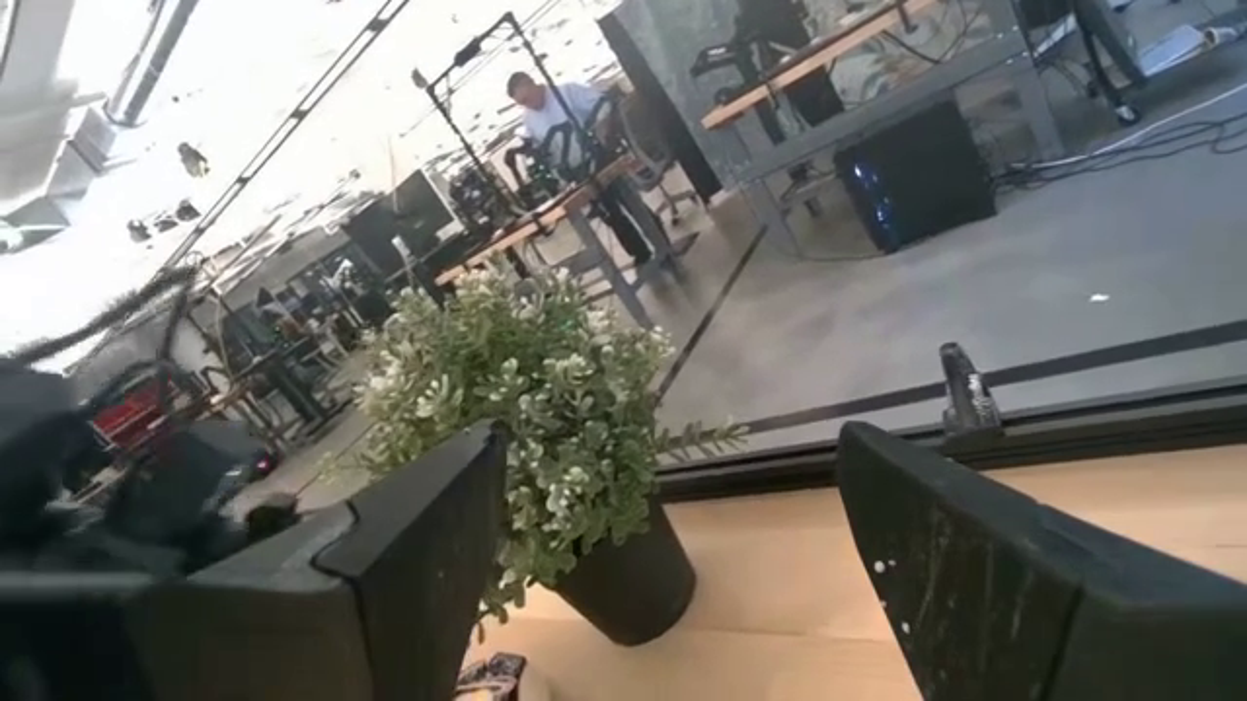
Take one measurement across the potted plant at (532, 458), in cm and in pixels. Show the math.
Actual span ~ 15.4 cm
Edge pixels: (487, 614), (582, 290)
Apparent span = sqrt((582 - 487)**2 + (614 - 290)**2) = 338 px
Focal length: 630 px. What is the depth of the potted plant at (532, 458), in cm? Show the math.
Distance = focal length * actual span / apparent span = 630 * 15.4 / 338 = 28.7 cm
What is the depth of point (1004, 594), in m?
0.069
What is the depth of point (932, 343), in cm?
169.4
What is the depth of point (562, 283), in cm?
31.9
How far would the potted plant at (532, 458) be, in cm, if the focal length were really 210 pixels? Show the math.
Distance = focal length * actual span / apparent span = 210 * 15.4 / 338 = 9.6 cm
